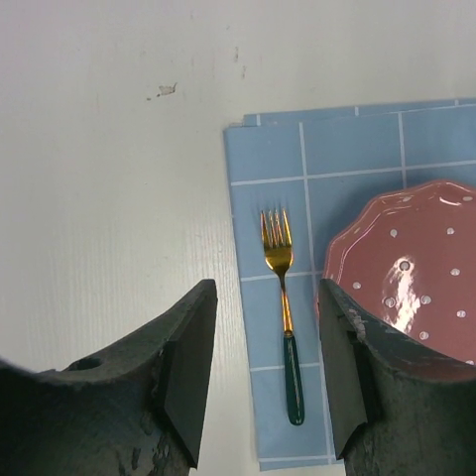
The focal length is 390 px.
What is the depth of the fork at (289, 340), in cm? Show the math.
True span ≈ 18.8 cm
Endpoints: (273, 212), (300, 424)
Span in the image = √((300 − 273)² + (424 − 212)²) = 214 px
Depth = focal length × true span ÷ span in the image = 390 × 18.8 ÷ 214 = 34.3 cm
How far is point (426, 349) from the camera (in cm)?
8.4
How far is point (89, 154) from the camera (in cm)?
33.4
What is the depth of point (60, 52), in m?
0.329
